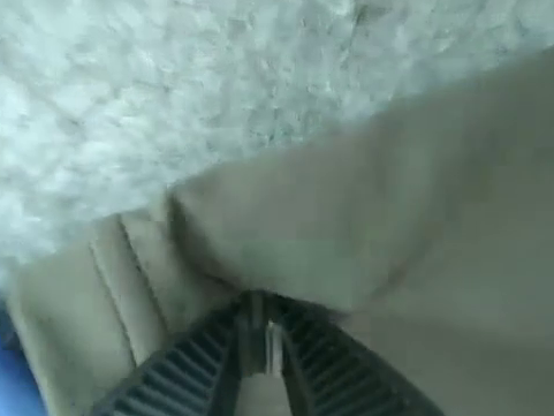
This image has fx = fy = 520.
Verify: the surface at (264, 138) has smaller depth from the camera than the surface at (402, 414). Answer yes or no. no
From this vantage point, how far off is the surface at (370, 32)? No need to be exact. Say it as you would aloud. twelve centimetres
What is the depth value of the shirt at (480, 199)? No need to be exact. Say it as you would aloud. twelve centimetres
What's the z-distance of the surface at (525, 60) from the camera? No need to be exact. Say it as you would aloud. eleven centimetres
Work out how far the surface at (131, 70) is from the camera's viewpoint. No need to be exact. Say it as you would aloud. twelve centimetres
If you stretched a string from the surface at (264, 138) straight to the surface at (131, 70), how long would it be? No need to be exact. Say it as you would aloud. three centimetres
